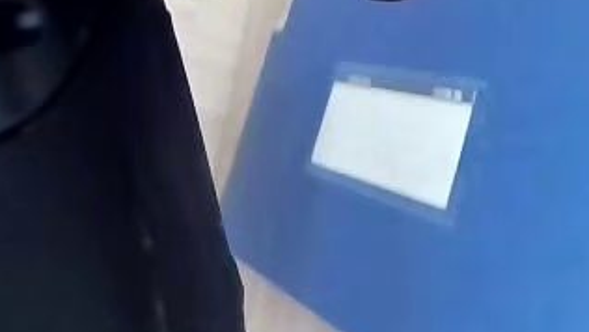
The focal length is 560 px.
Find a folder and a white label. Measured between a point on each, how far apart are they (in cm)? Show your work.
Folder: pixel (541, 247), depth ≈ 18.4 cm
White label: pixel (394, 140), depth ≈ 24.0 cm
Difference across the image ≈ 4.3 cm
Depth difference = 24.0 − 18.4 = 5.6 cm
Total distance = √(difference across the image² + depth difference²) = √(4.3² + 5.6²) = 7.1 cm
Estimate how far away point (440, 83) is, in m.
0.229
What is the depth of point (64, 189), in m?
0.050
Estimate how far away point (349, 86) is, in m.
0.268
